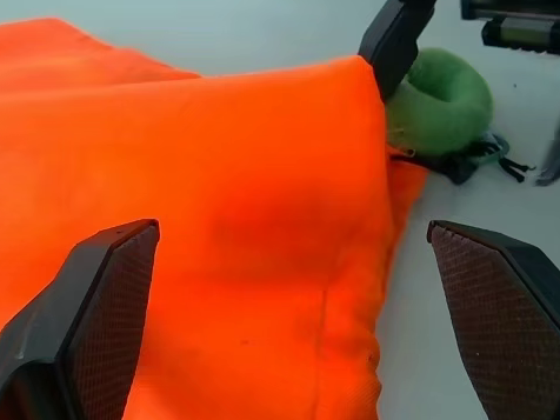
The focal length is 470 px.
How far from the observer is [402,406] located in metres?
0.129

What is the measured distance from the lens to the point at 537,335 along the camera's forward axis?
7.0 centimetres

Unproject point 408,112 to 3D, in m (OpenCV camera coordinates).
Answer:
(0.054, -0.042, 0.199)

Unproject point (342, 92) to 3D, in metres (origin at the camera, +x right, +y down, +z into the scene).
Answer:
(0.018, -0.035, 0.136)

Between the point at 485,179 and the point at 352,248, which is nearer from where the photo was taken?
the point at 352,248

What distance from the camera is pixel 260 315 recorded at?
0.125m

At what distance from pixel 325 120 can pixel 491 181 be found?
0.114 metres

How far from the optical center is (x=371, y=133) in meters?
0.134

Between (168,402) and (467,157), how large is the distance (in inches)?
6.49

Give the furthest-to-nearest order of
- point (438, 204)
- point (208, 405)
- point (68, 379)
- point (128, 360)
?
point (438, 204)
point (208, 405)
point (128, 360)
point (68, 379)

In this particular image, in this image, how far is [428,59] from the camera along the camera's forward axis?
221 millimetres

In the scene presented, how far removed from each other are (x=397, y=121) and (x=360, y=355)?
0.362 feet

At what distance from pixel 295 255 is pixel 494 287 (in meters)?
0.059

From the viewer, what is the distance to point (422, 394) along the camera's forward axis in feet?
0.434

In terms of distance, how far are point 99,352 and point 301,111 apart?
85 mm

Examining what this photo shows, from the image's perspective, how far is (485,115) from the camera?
208 mm

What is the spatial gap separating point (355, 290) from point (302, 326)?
0.019 m

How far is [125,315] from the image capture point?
0.267 ft

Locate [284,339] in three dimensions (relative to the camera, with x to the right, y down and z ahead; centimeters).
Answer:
(0.1, 3.4, 12.3)

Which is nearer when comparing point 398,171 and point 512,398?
point 512,398

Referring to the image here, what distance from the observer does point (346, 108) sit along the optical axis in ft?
0.438

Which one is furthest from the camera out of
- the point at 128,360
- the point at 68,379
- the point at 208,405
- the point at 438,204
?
the point at 438,204
